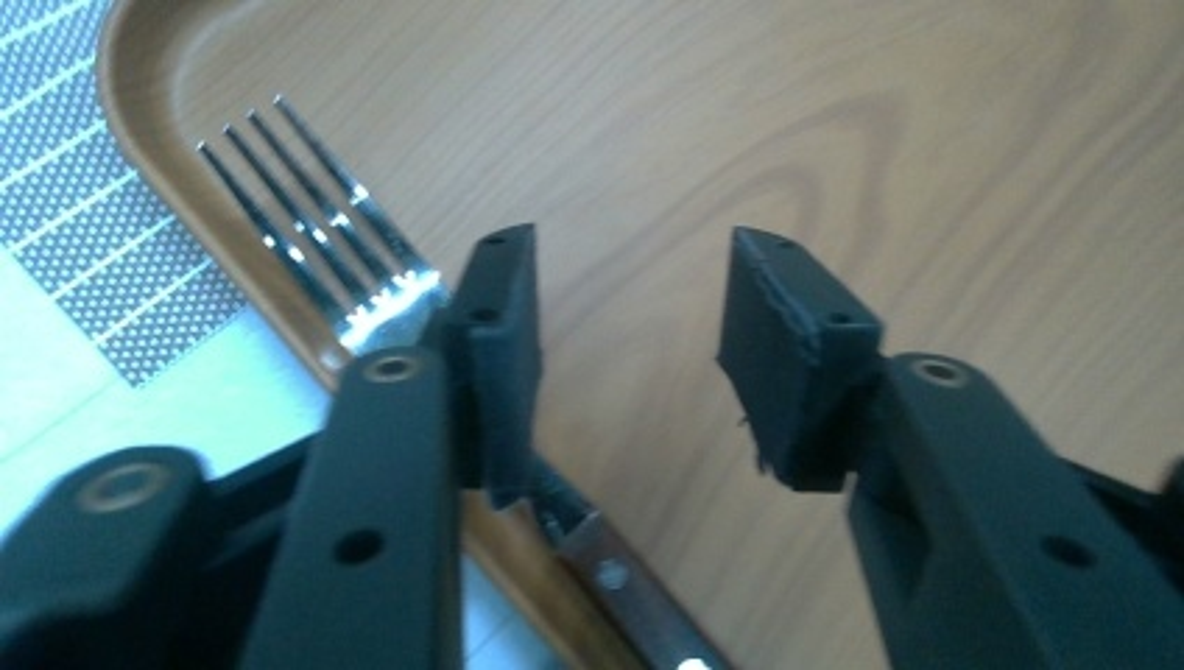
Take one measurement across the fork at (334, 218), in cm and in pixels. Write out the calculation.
Actual size ≈ 2.3 cm
Endpoints: (281, 262), (366, 194)
Apparent size = sqrt((366 - 281)^2 + (262 - 194)^2) = 109 px
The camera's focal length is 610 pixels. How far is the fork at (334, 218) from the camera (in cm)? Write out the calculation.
Depth = focal length * actual size / apparent size = 610 * 2.3 / 109 = 12.9 cm
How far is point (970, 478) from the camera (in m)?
0.060
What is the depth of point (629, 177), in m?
0.146
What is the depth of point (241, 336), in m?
0.130
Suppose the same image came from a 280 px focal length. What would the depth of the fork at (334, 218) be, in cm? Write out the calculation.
Depth = focal length * actual size / apparent size = 280 * 2.3 / 109 = 5.9 cm
